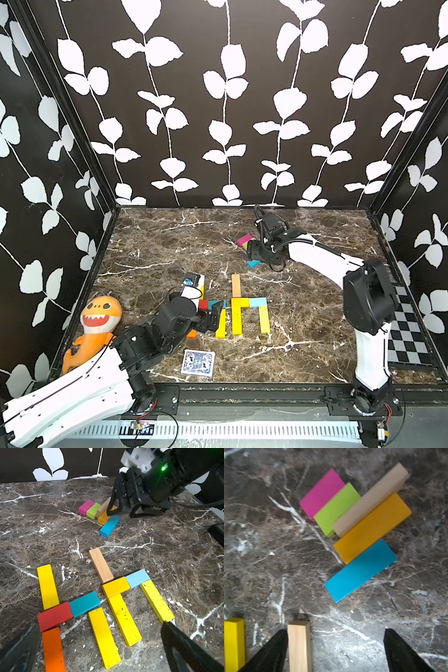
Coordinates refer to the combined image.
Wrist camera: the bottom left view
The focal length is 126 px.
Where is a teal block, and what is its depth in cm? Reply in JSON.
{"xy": [84, 603], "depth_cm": 25.5}
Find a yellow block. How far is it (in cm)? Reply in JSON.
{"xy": [47, 586], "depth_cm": 26.4}
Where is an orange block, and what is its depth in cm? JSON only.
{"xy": [52, 650], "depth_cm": 21.0}
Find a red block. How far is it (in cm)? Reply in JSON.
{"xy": [54, 615], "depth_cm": 23.6}
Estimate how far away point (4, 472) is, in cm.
45.3
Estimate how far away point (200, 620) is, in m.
0.289
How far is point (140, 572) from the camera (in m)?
0.316
